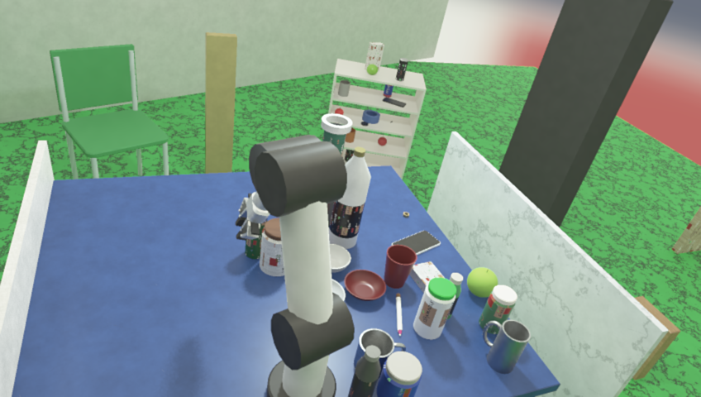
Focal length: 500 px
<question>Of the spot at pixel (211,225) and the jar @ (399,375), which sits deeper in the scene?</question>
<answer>the spot at pixel (211,225)</answer>
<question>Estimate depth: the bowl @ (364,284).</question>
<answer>1.35 meters</answer>
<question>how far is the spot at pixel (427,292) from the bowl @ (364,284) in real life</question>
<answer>0.23 meters</answer>
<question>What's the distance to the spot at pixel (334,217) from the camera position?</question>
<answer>1.42 meters</answer>
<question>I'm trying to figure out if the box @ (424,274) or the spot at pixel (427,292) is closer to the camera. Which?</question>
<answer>the spot at pixel (427,292)</answer>
